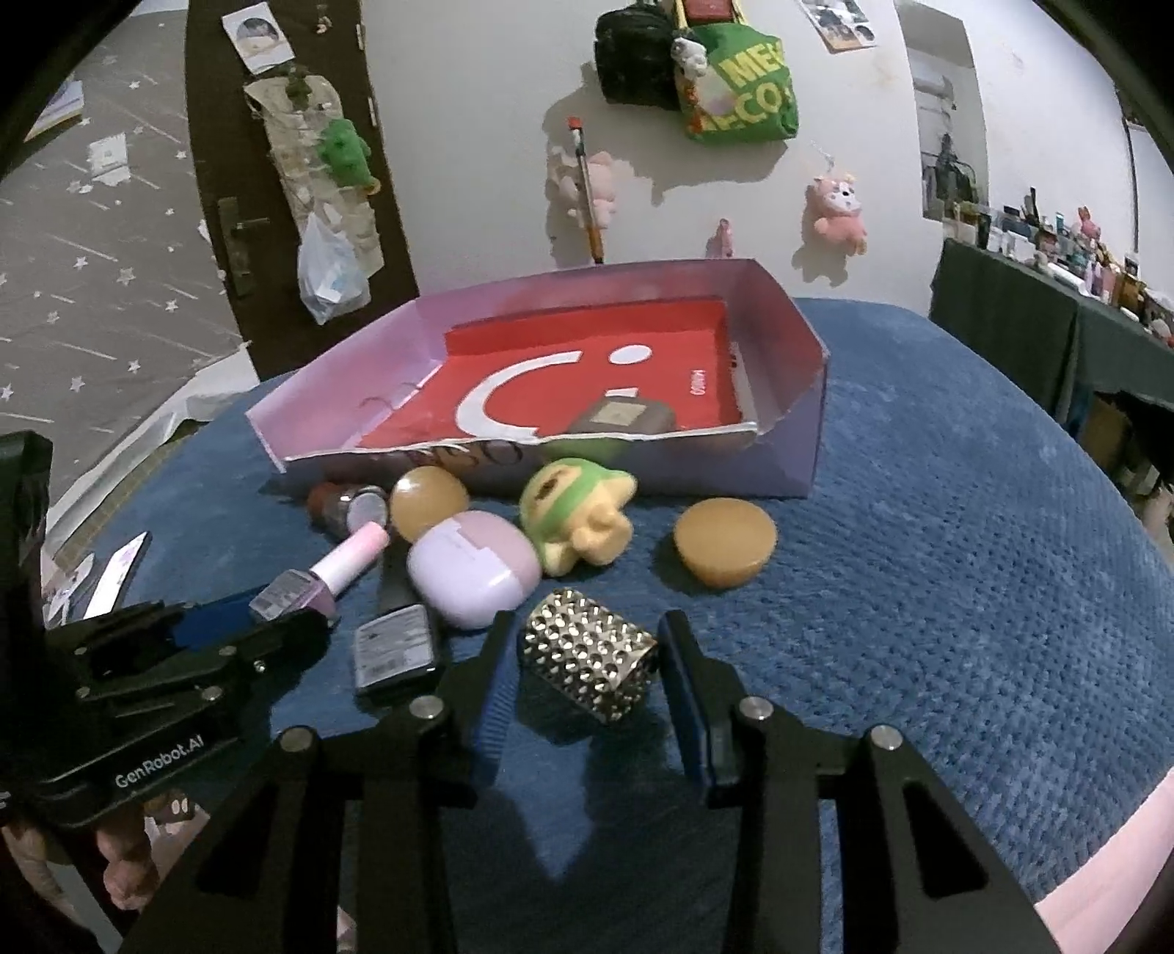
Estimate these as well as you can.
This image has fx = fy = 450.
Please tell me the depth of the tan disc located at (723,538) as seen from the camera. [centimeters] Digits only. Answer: 15.7
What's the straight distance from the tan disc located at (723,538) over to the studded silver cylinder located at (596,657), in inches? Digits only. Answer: 3.0
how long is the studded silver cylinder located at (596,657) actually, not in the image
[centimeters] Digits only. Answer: 3.5
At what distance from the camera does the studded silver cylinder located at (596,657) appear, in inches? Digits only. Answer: 4.0
